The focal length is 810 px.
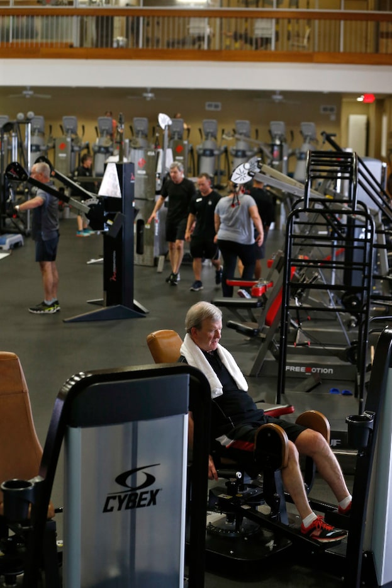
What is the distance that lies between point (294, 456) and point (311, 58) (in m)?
16.0

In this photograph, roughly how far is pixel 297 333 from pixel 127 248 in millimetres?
2344

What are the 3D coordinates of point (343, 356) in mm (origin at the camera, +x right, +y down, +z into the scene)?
(1106, 468, 6078)

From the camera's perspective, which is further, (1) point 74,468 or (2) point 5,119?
(2) point 5,119

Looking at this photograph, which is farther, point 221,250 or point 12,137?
point 12,137

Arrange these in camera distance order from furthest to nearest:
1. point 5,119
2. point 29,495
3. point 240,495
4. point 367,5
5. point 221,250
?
point 367,5, point 5,119, point 221,250, point 240,495, point 29,495

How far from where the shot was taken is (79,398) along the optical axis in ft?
6.66

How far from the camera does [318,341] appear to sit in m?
6.59

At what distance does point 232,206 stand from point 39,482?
654 cm

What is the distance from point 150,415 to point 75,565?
0.43 meters

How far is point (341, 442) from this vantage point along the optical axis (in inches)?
171

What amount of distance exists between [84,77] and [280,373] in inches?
600

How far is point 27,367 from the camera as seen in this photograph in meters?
6.24

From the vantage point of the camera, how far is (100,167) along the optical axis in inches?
716

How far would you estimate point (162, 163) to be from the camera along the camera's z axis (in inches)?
464

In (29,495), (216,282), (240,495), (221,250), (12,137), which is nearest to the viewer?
(29,495)

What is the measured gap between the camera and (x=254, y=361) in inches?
245

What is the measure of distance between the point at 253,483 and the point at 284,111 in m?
18.5

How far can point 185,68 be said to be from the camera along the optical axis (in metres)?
18.1

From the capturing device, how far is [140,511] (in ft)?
7.11

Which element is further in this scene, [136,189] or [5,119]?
[5,119]

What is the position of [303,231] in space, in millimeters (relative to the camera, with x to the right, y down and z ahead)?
(1021, -588, 7707)

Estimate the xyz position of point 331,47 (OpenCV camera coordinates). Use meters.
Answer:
(3.05, -5.55, 18.31)
